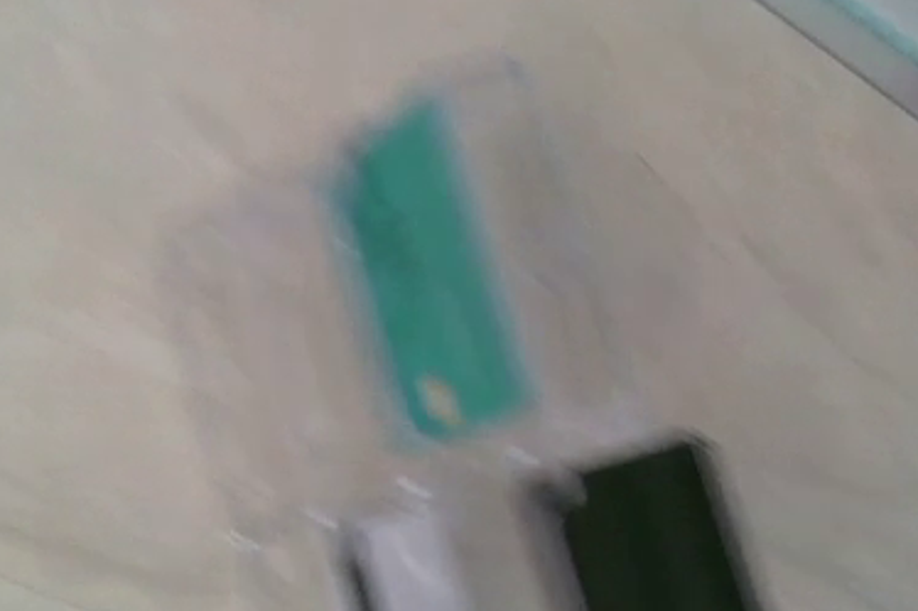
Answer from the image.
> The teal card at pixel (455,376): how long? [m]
Maybe 0.085 m.
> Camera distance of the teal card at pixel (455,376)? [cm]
The camera is 25.1 cm from the teal card at pixel (455,376).
